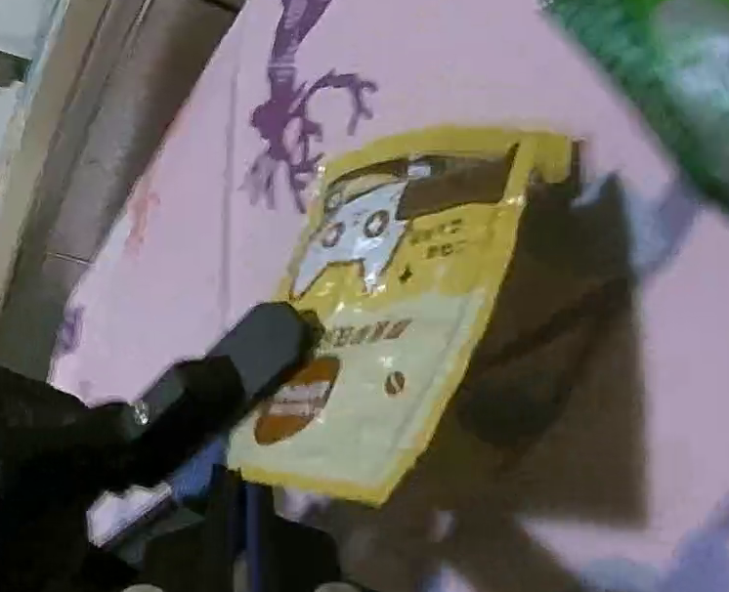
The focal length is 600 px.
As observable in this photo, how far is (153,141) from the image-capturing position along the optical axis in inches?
25.23

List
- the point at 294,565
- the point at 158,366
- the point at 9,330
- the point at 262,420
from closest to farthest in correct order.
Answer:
the point at 294,565
the point at 262,420
the point at 158,366
the point at 9,330

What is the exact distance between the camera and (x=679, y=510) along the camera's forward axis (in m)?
0.102

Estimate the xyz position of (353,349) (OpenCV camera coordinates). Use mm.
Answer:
(-2, 10, 115)

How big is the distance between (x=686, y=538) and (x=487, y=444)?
5.9cm

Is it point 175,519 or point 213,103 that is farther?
point 213,103

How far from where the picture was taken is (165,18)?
1.812 feet

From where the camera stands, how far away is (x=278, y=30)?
330 mm

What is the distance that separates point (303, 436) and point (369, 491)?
0.070ft

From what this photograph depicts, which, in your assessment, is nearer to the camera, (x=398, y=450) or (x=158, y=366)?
(x=398, y=450)

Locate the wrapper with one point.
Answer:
(394, 332)

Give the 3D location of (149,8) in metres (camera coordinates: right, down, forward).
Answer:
(-0.206, -0.301, 0.539)

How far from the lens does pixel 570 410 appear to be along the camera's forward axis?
129mm

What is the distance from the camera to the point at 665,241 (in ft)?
0.385

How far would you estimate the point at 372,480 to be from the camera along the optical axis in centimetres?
9.6

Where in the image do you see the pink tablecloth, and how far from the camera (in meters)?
(726, 449), 0.097 meters

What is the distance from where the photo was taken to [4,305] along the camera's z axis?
0.726 m

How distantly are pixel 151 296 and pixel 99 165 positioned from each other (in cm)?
31.4

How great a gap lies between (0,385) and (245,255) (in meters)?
0.134
